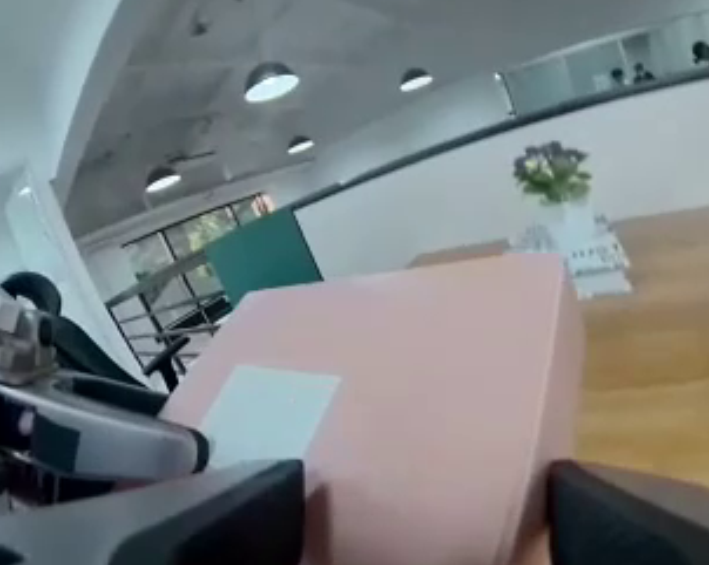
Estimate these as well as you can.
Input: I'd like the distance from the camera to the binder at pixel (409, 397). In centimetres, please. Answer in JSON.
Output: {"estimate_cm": 10.2}
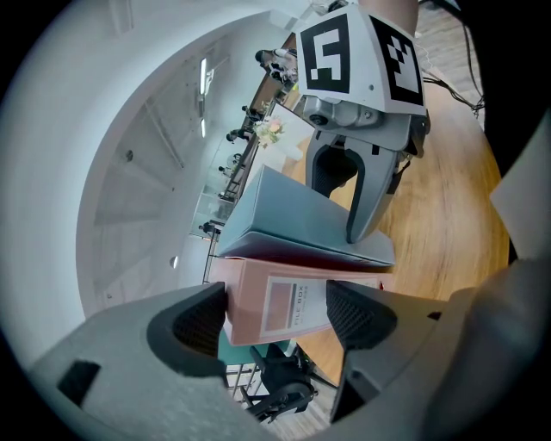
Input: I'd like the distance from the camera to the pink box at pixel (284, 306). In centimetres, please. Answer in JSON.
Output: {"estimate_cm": 7.5}
